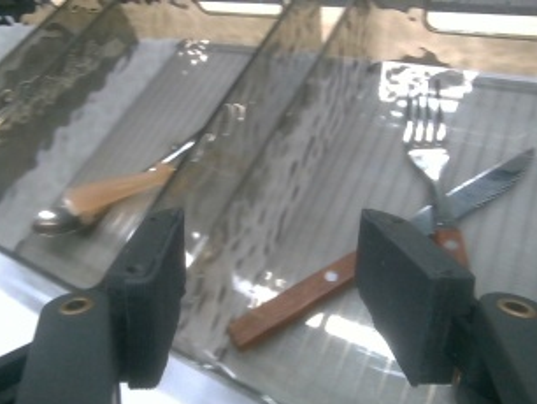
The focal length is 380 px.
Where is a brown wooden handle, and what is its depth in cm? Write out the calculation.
Position in the image: (251, 329)
Endpoints: (289, 289), (303, 313)
Size in the image = √((303 − 289)² + (313 − 289)²) = 28 px
Actual size ≈ 1.4 cm
Distance = focal length × actual size ÷ size in the image = 380 × 1.4 ÷ 28 = 19.0 cm
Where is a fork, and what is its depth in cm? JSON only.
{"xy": [423, 136], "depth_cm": 25.3}
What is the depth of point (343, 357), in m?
0.192
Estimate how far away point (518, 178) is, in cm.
22.1
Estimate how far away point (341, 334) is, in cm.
19.8
